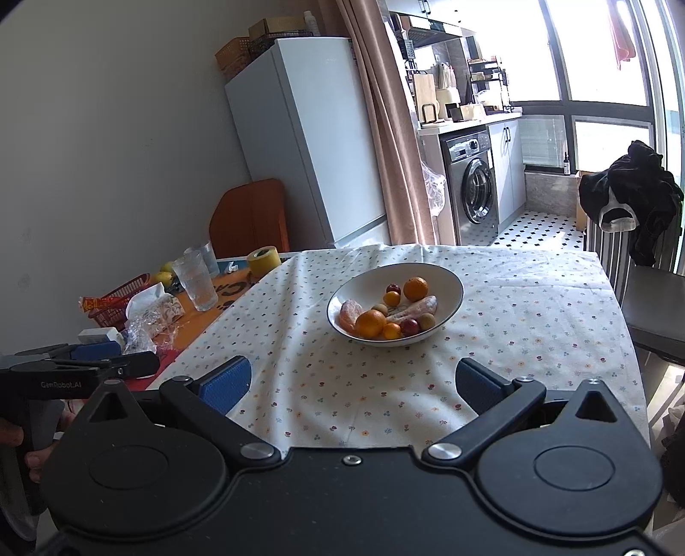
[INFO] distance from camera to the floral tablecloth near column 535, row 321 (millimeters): 392
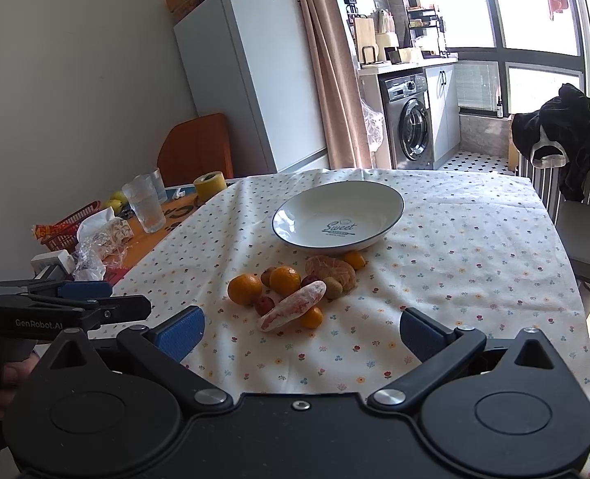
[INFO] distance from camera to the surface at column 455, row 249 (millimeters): 379
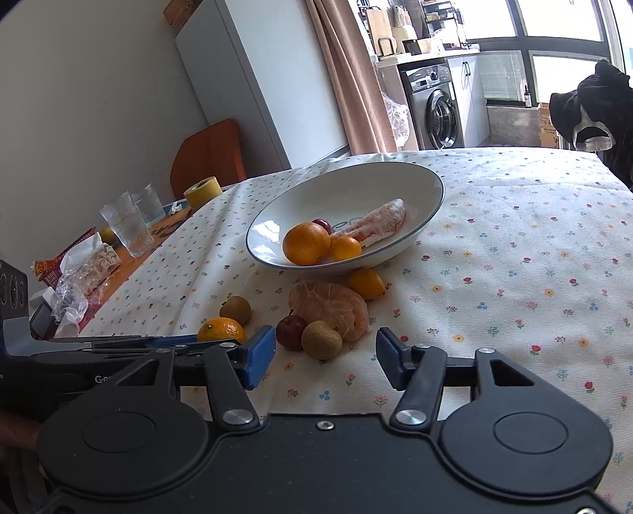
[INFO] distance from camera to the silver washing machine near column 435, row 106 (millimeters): 1564
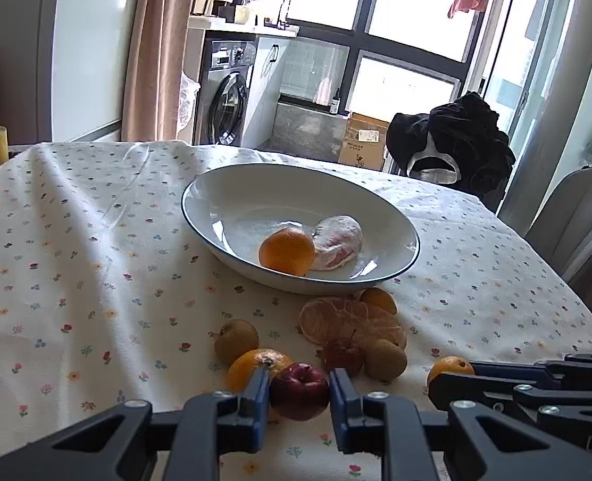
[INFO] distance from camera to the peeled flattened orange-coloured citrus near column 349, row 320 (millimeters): 258
